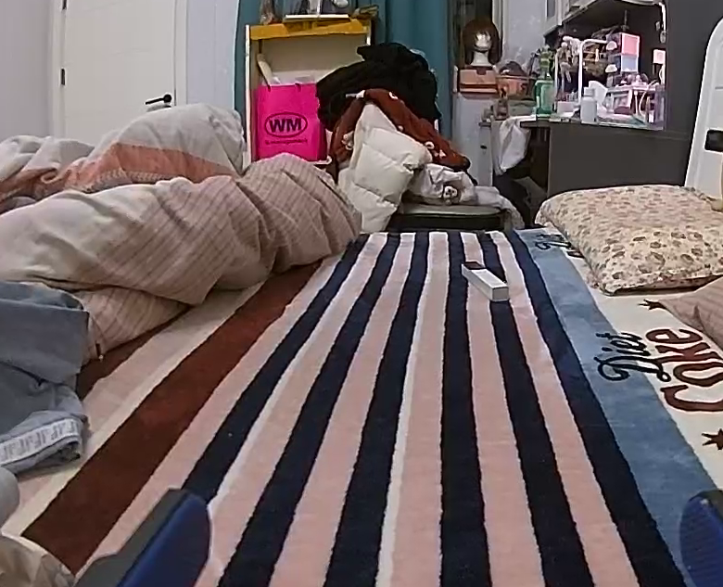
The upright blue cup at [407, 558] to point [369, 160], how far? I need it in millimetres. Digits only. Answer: not in frame
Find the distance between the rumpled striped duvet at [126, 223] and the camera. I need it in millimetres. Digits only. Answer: 720
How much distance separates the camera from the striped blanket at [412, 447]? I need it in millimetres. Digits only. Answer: 481
